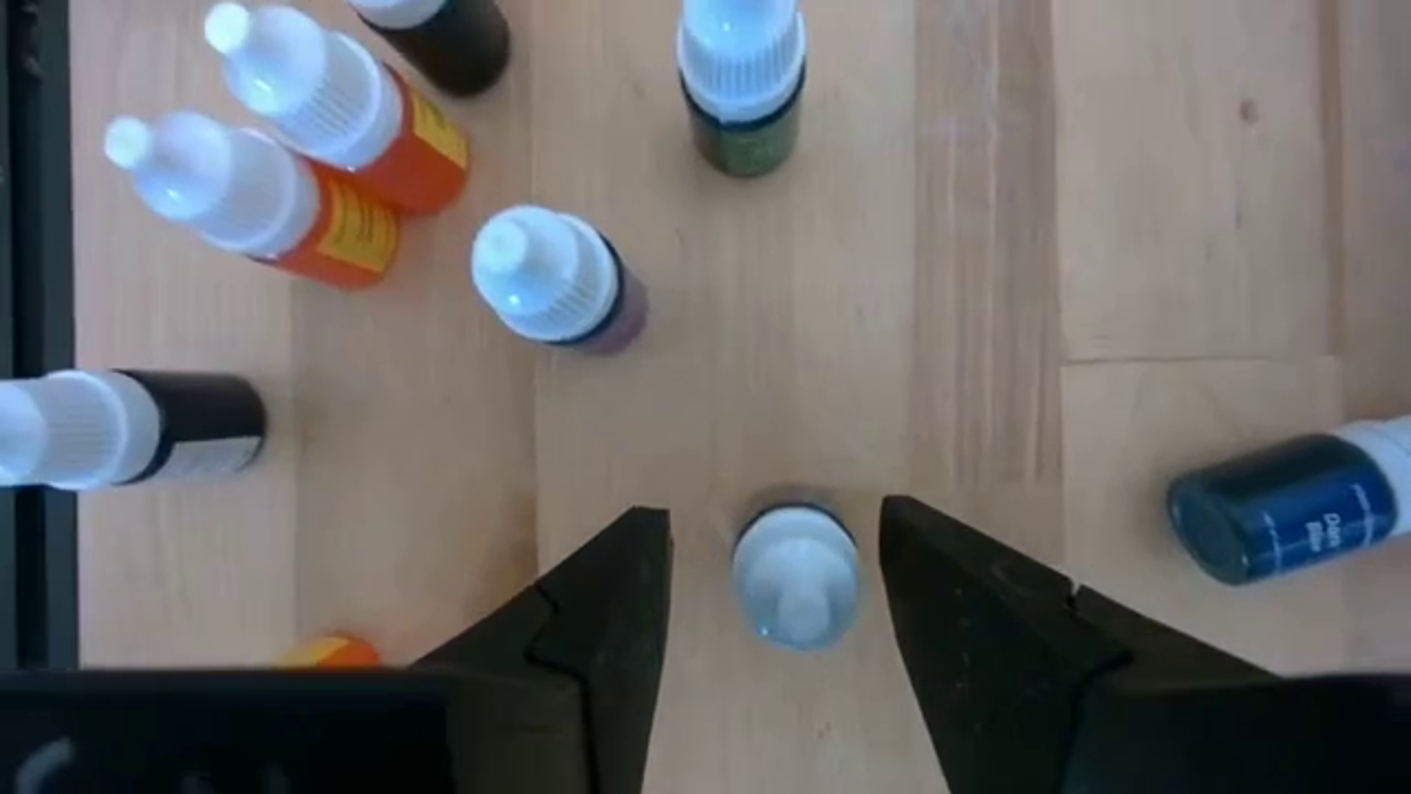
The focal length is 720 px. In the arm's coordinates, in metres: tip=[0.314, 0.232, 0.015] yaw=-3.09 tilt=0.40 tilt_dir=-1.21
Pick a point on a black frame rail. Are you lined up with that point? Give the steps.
Black frame rail: at (36, 186)
Spot straight below the gripper: (779, 521)
Offset right in the image ~ -0.142 m
Offset up in the image ~ 0.058 m
Image right, in the arm's axes = (cos(yaw), sin(yaw)) = (cos(-3.09), sin(-3.09)) = (-0.999, -0.052)
Image up, in the arm's axes = (-sin(yaw), cos(yaw)) = (0.052, -0.999)
Move = offset right * image right + offset up * image up = -0.142 * (-0.999, -0.052) + 0.058 * (0.052, -0.999) = (0.145, -0.051) m
New position = tip + move = (0.314, 0.232) + (0.145, -0.051) = (0.459, 0.181) m
Distance to move = sqrt(0.145**2 + (-0.051)**2) = 0.154 m
Lined up (within 0.02 m)? 0.154 >= 0.02, so no
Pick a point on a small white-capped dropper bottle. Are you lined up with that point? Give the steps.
Small white-capped dropper bottle: at (217, 177)
Spot straight below the gripper: (779, 521)
Offset right in the image ~ -0.073 m
Offset up in the image ~ 0.046 m
Image right, in the arm's axes = (cos(yaw), sin(yaw)) = (cos(-3.09), sin(-3.09)) = (-0.999, -0.052)
Image up, in the arm's axes = (-sin(yaw), cos(yaw)) = (0.052, -0.999)
Move = offset right * image right + offset up * image up = -0.073 * (-0.999, -0.052) + 0.046 * (0.052, -0.999) = (0.075, -0.042) m
New position = tip + move = (0.314, 0.232) + (0.075, -0.042) = (0.389, 0.190) m
Distance to move = sqrt(0.075**2 + (-0.042)**2) = 0.086 m
Lined up (within 0.02 m)? 0.086 >= 0.02, so no
